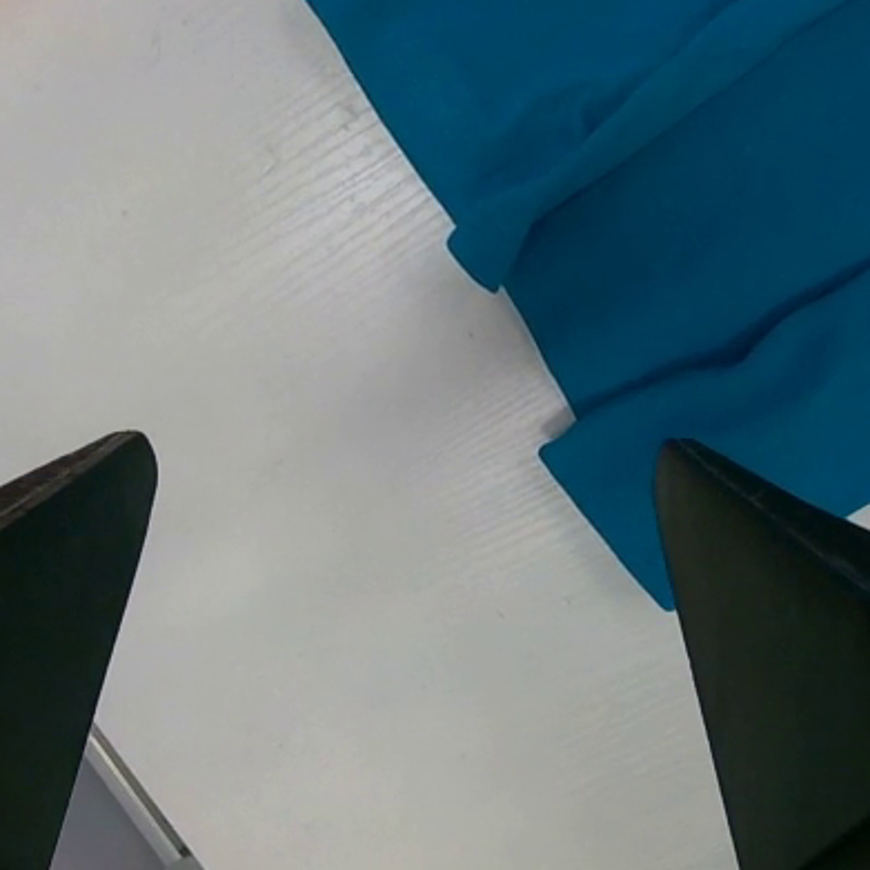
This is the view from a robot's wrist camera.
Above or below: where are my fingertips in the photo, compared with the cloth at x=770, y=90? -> below
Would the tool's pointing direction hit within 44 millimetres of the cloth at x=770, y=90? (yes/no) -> no
